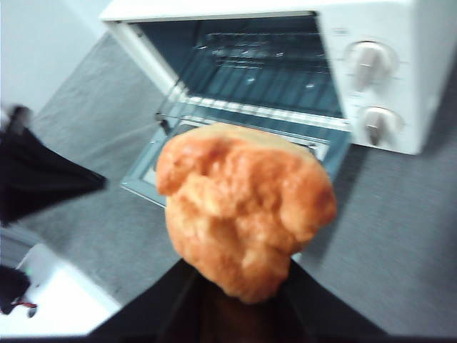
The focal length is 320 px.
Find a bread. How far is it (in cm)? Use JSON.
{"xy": [242, 211], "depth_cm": 8.0}
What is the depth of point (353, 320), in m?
0.070
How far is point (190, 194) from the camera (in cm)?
8.3
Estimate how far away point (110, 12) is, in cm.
40.1
